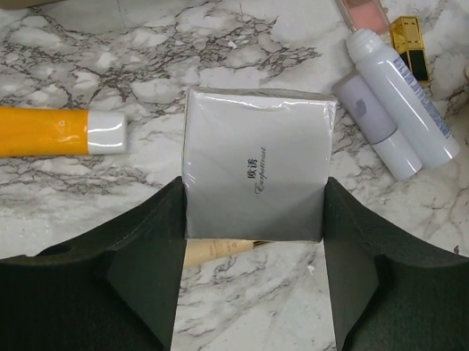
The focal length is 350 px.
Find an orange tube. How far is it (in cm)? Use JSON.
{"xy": [37, 129], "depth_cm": 26.0}
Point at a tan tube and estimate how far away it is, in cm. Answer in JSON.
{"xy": [220, 251], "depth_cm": 28.8}
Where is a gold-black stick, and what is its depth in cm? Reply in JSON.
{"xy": [412, 47], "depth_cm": 37.0}
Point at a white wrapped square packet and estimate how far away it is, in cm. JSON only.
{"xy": [255, 159], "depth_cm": 13.2}
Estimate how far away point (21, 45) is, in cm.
28.0
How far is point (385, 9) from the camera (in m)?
0.40
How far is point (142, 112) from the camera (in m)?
0.30
